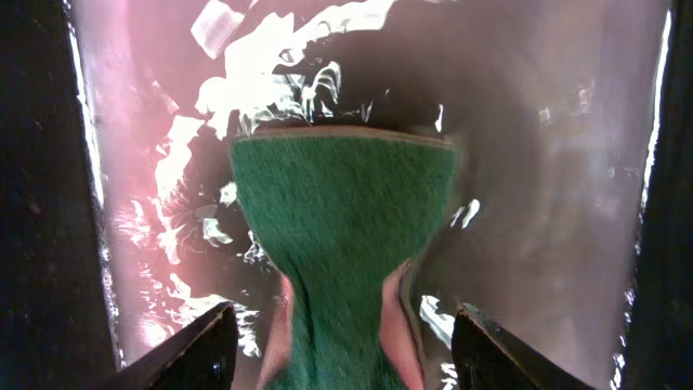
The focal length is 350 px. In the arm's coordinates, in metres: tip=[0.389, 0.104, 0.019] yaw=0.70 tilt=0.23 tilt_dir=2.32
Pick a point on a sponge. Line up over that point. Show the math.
Sponge: at (341, 217)
Where the gripper would land: (342, 322)
Offset right in the picture ≈ 0.000 m
Offset up in the picture ≈ 0.029 m
Picture right, in the arm's axes = (cos(yaw), sin(yaw)) = (cos(0.70), sin(0.70)) = (0.765, 0.644)
Picture up, in the arm's axes = (-sin(yaw), cos(yaw)) = (-0.644, 0.765)
Move = offset right × picture right + offset up × picture up = 0.000 × (0.765, 0.644) + 0.029 × (-0.644, 0.765) = (-0.019, 0.022) m
Target = tip + move = (0.389, 0.104) + (-0.019, 0.022) = (0.370, 0.126) m
Distance to move = √((-0.019)² + 0.022²) = 0.029 m
Already lined up (within 0.02 m)? 0.029 ≥ 0.02, so no
